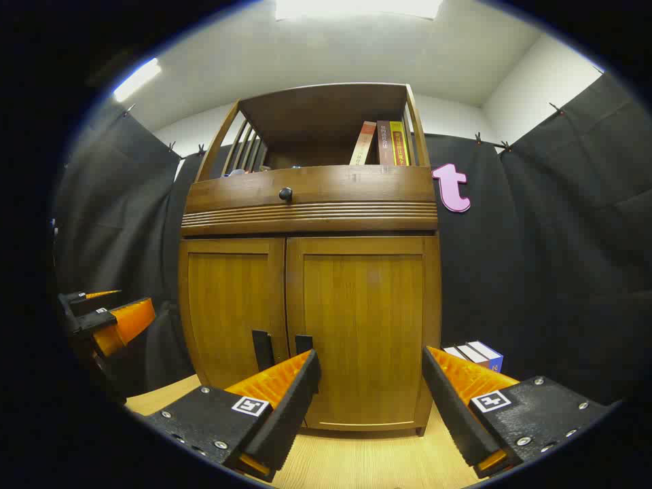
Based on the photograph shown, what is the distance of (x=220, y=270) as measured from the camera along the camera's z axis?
1.373 feet

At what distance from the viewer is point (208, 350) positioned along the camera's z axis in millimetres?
396

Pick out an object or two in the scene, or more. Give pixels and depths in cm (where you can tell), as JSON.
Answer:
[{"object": "shoe cabinet", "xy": [310, 299], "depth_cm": 37.9}, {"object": "pale wooden worktop", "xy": [362, 468]}]

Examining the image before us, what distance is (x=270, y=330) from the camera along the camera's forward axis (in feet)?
1.252

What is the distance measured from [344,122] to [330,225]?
1.941 ft

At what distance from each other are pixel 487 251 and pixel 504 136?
130.1cm

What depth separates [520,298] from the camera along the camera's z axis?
0.705 metres

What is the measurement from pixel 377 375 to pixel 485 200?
100.8cm

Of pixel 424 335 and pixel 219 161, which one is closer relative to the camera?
pixel 424 335

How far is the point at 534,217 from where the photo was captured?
69.9 centimetres

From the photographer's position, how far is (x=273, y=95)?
22.14 inches

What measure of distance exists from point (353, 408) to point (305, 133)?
3.404 ft

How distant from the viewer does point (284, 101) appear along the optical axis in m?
0.598

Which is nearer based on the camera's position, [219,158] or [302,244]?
[302,244]

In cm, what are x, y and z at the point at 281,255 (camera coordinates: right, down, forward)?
(-8.4, 2.2, 40.2)

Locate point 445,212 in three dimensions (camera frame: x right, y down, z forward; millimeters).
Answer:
(526, -165, 855)

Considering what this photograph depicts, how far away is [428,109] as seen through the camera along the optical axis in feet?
4.303

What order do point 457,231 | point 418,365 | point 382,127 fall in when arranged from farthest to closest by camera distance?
point 457,231, point 382,127, point 418,365
